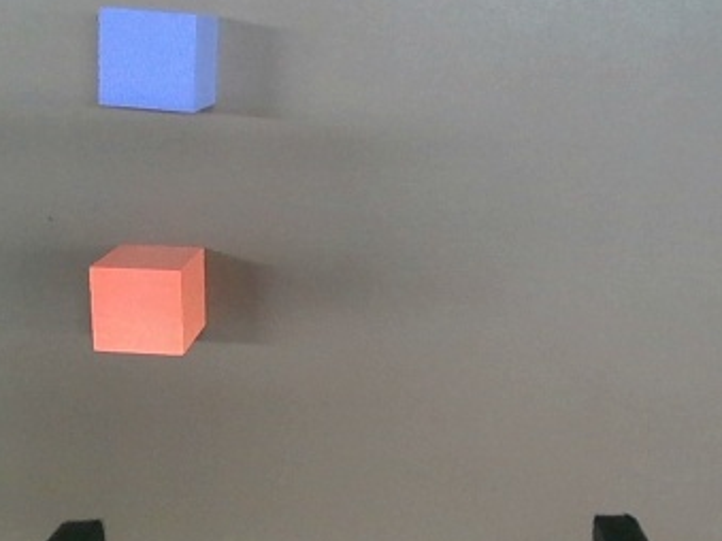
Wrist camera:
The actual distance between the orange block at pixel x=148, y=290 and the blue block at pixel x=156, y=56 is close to 6.0 inches.
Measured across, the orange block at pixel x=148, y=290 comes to 2.9 inches.
